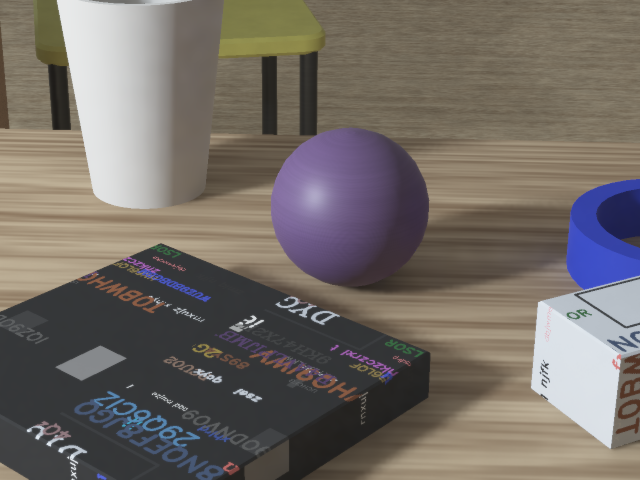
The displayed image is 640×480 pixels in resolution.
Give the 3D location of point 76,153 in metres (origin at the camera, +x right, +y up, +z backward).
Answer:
(-0.128, 0.045, -0.745)

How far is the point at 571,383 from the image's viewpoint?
0.505m

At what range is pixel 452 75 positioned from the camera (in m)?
3.461

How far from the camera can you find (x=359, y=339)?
1.712 ft

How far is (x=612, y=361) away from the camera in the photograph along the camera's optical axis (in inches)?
18.96

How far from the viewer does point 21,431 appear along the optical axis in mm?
465

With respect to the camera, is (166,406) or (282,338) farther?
(282,338)

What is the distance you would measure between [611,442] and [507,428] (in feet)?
0.121

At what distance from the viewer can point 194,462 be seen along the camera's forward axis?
447 mm

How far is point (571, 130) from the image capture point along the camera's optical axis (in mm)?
3117

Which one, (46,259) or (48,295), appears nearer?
(48,295)

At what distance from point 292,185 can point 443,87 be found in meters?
2.836

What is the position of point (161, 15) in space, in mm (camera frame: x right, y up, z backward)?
(-70, 100, -631)

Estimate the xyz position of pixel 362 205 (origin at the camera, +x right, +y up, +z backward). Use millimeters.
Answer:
(17, 14, -566)

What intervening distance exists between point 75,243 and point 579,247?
22.4 cm

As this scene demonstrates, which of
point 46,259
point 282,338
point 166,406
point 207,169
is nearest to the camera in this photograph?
point 166,406

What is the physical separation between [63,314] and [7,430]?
75 millimetres

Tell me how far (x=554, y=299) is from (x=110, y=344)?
0.162 meters

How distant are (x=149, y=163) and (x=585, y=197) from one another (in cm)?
20.2

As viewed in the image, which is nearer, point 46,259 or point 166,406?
point 166,406

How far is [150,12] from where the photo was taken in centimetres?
62.9

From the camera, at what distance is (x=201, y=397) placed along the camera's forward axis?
483mm

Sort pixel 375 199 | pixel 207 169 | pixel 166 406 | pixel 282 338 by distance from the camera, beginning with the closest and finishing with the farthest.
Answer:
pixel 166 406 < pixel 282 338 < pixel 375 199 < pixel 207 169
